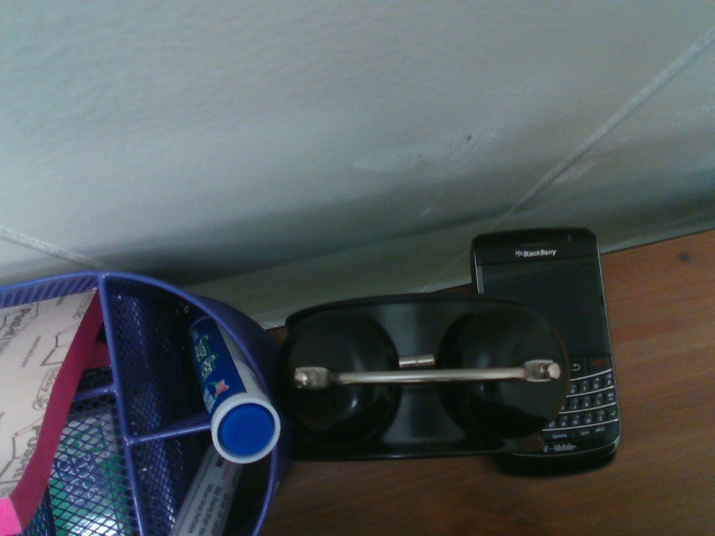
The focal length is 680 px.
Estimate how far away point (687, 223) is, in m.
0.505
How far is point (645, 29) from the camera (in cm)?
14.4
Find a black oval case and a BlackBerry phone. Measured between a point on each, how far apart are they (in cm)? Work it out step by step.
Black oval case: at (418, 379), depth ≈ 19.2 cm
BlackBerry phone: at (575, 296), depth ≈ 30.4 cm
Difference across the image ≈ 8.2 cm
Depth difference = 30.4 - 19.2 = 11.2 cm
Straight-line distance = sqrt(difference across the image^2 + depth difference^2) = sqrt(8.2^2 + 11.2^2) = 13.9 cm
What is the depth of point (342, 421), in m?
0.202
